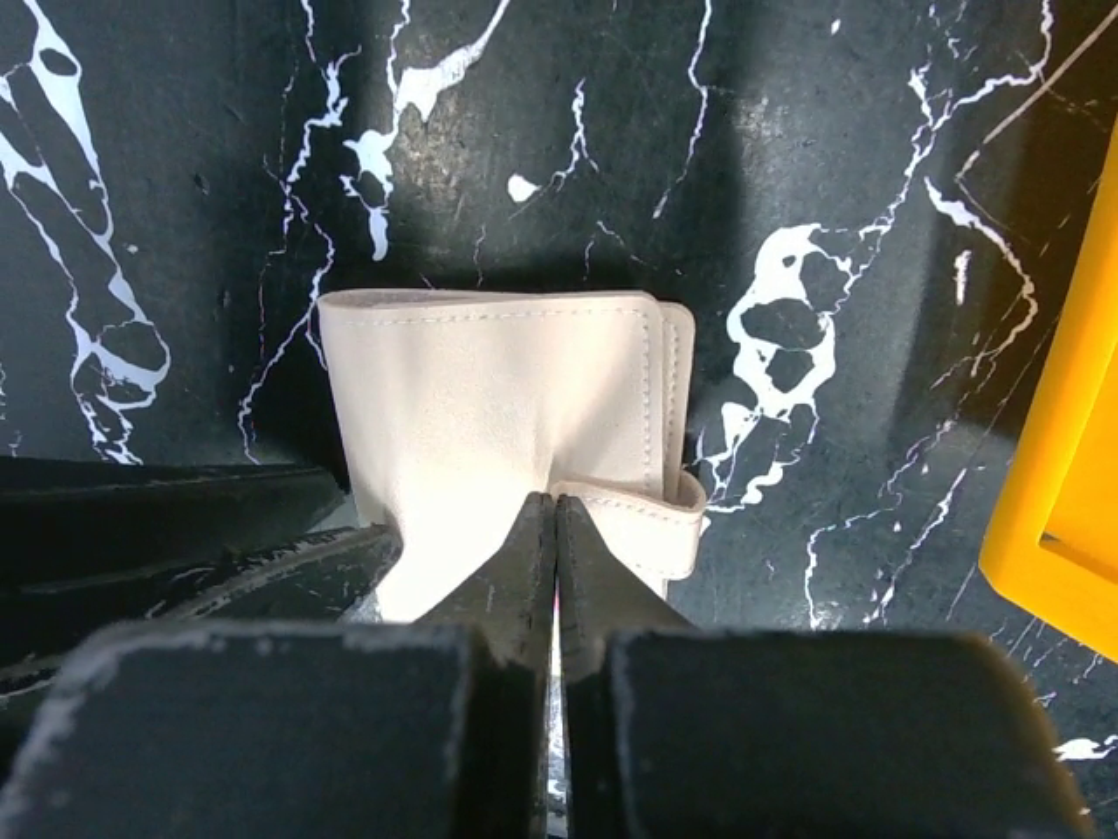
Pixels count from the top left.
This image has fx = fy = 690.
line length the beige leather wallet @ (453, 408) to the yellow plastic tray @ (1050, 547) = 11.9 centimetres.
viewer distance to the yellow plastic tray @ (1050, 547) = 12.4 centimetres.
